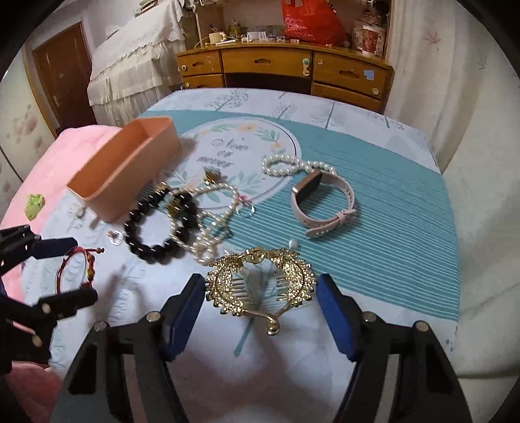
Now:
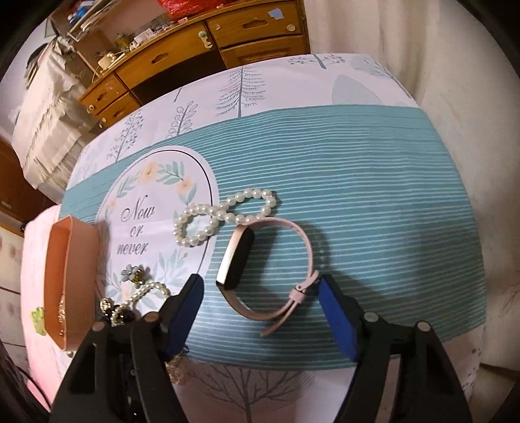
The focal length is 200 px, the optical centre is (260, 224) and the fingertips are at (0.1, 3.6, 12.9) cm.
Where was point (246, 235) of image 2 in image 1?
[318, 177]
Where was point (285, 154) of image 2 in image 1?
[348, 158]
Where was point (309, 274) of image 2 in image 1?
[348, 211]
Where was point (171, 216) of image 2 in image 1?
[261, 156]
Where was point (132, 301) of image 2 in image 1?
[197, 191]
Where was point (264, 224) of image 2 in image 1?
[329, 179]
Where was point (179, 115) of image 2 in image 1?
[281, 107]
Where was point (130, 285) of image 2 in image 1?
[198, 182]
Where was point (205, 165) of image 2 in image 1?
[295, 141]
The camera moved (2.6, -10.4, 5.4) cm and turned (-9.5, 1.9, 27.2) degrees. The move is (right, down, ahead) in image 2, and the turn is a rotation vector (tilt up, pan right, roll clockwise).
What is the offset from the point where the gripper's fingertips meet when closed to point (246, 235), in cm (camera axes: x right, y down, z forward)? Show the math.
Same point in image 1: (318, 177)
Lens distortion: small
Without the rotation = (318, 177) rotated by (9.5, -1.9, -27.2) degrees = (277, 120)
Disparity in y = 120 - 235 = -115 px
Pixels from centre = 120 - 224 = -104 px
Depth = (focal length · move down - pixels from centre · move ahead) / disparity = (200 · (-10.4) - (-104) · 5.4) / (-115) = (-2080 - (-561.6)) / (-115) = -1518.4 / (-115) = 13.2 cm
Right of the camera = (x - centre x) · depth / focal length = (246 - 260) · 13.2 / 200 = -0.9 cm
Down from the camera = (y - centre y) · depth / focal length = (235 - 224) · 13.2 / 200 = 0.7 cm
Offset = (right, down, depth) - fingertips = (-0.9, 0.7, 13.2) - (0.1, 3.6, 12.9) = (-1.0, -2.9, 0.3) cm
Between the fingers? no
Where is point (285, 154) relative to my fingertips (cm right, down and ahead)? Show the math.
Same point in image 1: (348, 158)
Lens distortion: too large to triangulate
Depth by eye ≈ 16.1 cm
Right of the camera ≈ 2.1 cm
Down from the camera ≈ -5.9 cm
Offset = (right, down, depth) - fingertips = (2.1, -5.9, 16.1) - (0.1, 3.6, 12.9) = (2.0, -9.5, 3.2) cm
Between the fingers? no
